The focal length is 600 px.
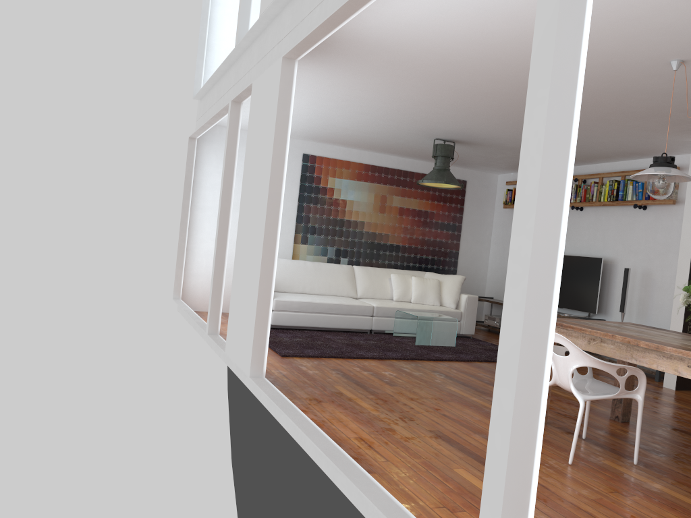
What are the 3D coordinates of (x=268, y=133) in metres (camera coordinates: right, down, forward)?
(-0.52, -0.84, 4.02)

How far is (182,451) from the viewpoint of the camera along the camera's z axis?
26.8 feet

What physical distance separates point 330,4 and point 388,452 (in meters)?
2.52

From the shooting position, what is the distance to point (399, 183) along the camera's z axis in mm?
9086

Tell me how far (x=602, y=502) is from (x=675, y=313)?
3868mm

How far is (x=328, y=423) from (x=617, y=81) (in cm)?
323

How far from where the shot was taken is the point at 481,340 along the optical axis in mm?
7936

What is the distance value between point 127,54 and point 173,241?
9.16 ft

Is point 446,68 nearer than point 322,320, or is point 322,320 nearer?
point 446,68

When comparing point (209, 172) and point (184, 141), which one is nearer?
point (209, 172)

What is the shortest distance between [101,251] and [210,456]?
331 centimetres

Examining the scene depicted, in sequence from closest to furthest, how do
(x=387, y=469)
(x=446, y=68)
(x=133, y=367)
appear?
(x=387, y=469)
(x=446, y=68)
(x=133, y=367)

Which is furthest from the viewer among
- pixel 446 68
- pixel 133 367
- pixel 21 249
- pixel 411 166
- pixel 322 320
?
pixel 411 166

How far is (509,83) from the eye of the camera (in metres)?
4.76

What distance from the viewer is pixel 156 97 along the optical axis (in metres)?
8.95

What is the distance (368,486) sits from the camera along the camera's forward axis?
232 cm

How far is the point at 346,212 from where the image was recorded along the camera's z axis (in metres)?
8.78

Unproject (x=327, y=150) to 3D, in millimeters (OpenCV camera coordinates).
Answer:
(-258, -1560, 8622)

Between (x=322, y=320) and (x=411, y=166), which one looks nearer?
(x=322, y=320)

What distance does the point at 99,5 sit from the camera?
801 cm

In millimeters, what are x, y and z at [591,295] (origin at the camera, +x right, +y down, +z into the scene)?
(3090, 462, 7518)

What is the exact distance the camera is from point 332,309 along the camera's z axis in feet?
23.8

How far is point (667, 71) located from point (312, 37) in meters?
2.47
